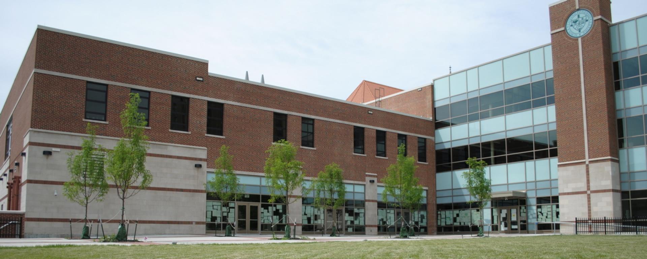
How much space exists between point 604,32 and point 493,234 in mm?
15469

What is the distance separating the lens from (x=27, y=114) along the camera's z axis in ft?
96.3

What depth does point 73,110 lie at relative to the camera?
96.6ft

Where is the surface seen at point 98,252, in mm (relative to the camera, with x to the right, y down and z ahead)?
(-6180, 3365, 15234)

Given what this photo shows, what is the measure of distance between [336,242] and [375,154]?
21.0 m

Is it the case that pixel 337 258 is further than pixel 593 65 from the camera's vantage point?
No

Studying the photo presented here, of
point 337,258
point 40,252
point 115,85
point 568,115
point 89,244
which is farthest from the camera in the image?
point 568,115

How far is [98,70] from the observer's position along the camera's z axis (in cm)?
3056

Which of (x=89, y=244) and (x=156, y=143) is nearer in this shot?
(x=89, y=244)

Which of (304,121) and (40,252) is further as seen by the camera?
(304,121)

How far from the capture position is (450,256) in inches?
515

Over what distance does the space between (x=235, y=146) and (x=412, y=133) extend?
16214mm

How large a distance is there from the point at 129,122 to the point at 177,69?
9472mm

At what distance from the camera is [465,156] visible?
43719 mm

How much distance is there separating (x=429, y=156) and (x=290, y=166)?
19.5m

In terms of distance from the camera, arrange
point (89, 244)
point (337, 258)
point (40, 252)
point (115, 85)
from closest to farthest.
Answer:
point (337, 258) → point (40, 252) → point (89, 244) → point (115, 85)

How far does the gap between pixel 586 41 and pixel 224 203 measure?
83.9 feet

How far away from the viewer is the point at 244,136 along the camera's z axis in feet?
117

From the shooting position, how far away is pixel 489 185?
39250 mm

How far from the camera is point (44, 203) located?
27688 mm

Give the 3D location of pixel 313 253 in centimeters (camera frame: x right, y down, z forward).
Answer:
(-25, 322, 1446)

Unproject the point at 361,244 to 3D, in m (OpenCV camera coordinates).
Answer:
(1.34, 4.04, 19.45)

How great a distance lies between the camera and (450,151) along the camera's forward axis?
4509 centimetres
